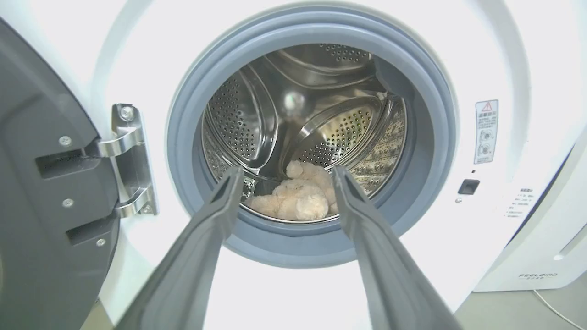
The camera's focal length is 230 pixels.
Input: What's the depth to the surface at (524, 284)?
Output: About 26.1in.
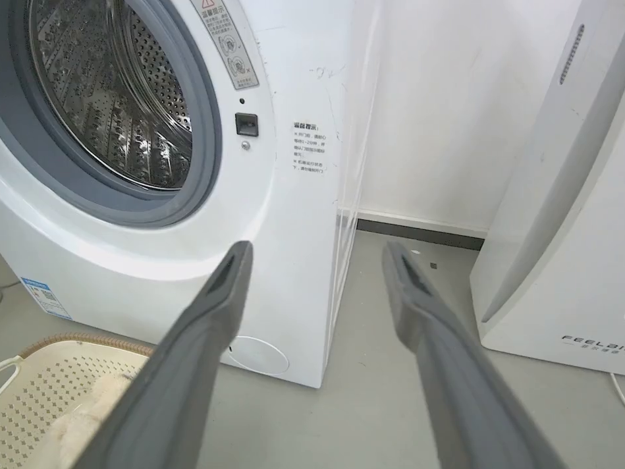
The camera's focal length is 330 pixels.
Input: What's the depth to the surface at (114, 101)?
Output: About 23.0in.
